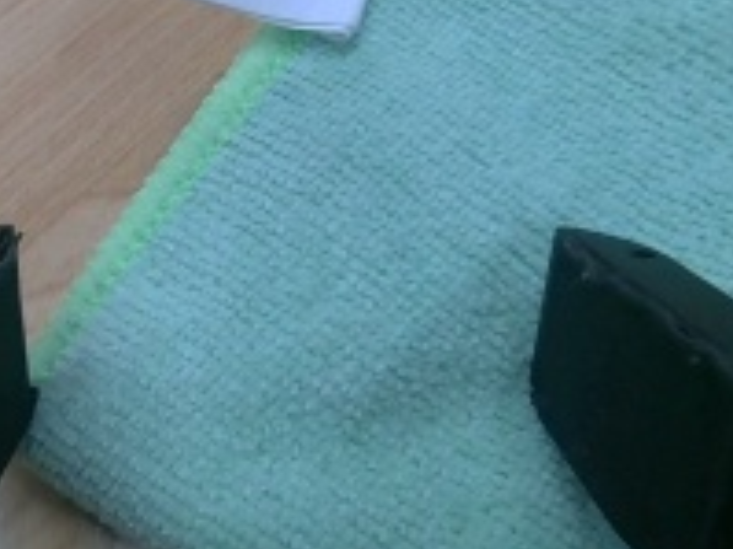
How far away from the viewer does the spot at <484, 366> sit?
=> 10.3cm
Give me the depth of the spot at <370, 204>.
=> 10.8cm
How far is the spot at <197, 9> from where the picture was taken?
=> 13.2cm
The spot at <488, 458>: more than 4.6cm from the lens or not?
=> yep
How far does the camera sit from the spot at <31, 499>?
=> 9.7cm
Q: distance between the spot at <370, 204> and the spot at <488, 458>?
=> 3.6cm
